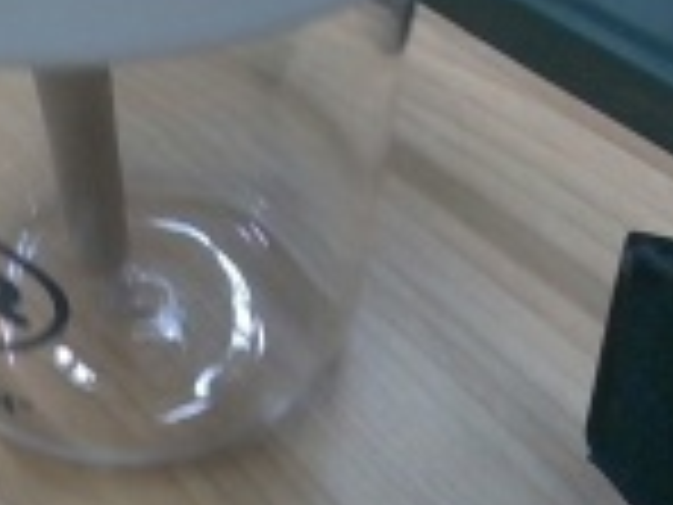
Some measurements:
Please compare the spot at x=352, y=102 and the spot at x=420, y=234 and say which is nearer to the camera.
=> The spot at x=352, y=102 is nearer the lens.
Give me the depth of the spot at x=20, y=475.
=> It's about 14.2 cm away.
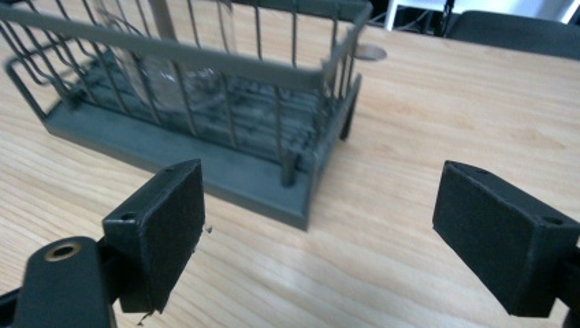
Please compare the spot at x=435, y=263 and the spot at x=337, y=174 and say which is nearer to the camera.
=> The spot at x=435, y=263 is nearer the lens.
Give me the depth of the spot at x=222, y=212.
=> It's about 19.1 cm away.
